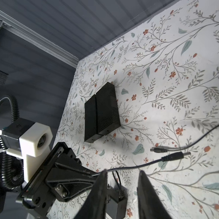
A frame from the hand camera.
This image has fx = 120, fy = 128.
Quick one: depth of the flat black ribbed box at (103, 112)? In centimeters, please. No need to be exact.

Somewhere near 36 cm.

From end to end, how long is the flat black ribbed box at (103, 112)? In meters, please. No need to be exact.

It measures roughly 0.15 m.

